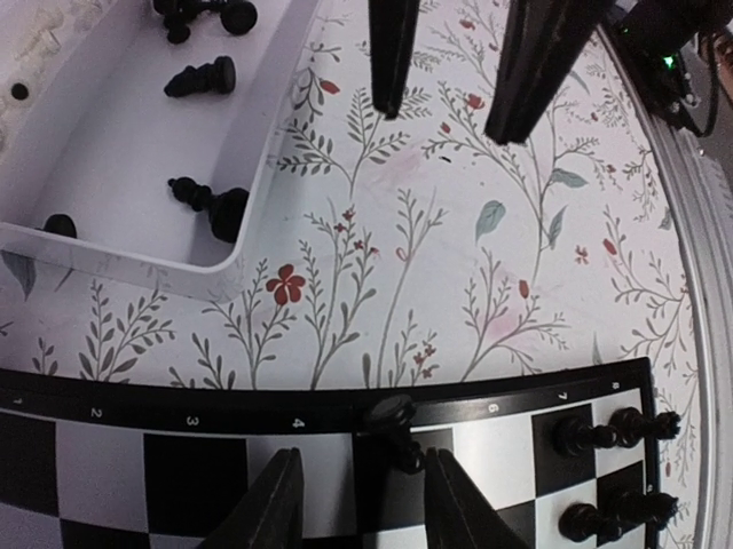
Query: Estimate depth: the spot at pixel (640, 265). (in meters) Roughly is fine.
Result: roughly 0.18 m
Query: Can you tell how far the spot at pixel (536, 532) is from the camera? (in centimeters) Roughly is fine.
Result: roughly 11 cm
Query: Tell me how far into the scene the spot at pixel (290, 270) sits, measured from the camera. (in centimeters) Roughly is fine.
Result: roughly 14 cm
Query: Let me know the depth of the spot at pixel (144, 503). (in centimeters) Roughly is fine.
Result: roughly 9 cm
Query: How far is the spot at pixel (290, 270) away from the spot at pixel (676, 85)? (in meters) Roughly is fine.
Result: roughly 0.43 m
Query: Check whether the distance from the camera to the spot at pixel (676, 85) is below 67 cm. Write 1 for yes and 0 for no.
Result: 1
